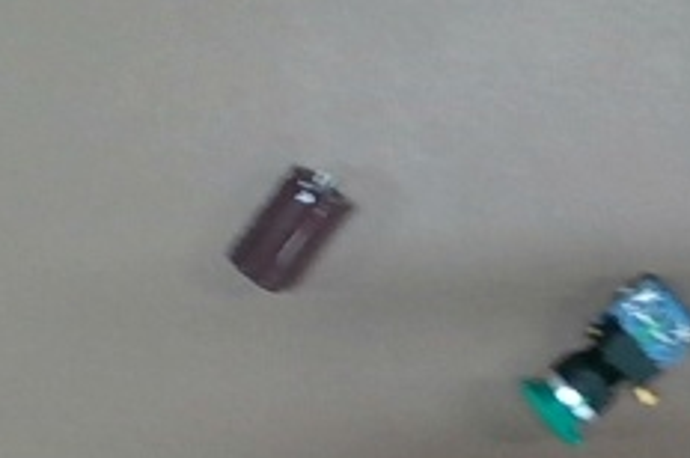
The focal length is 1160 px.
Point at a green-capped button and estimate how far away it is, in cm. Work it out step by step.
Position in the image: (602, 361)
Endpoints: (547, 429), (682, 303)
Span in the image = √((682 - 547)² + (429 - 303)²) = 185 px
Physical span ≈ 7.9 cm
Distance = focal length × physical span / span in the image = 1160 × 7.9 / 185 = 49.5 cm
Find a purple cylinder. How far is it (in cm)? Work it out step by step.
Position in the image: (289, 227)
Endpoints: (254, 280), (331, 178)
Span in the image = √((331 - 254)² + (280 - 178)²) = 128 px
Physical span ≈ 5.6 cm
Distance = focal length × physical span / span in the image = 1160 × 5.6 / 128 = 50.8 cm
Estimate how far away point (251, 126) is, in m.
0.516
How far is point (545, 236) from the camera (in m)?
0.513
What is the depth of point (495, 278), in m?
0.518
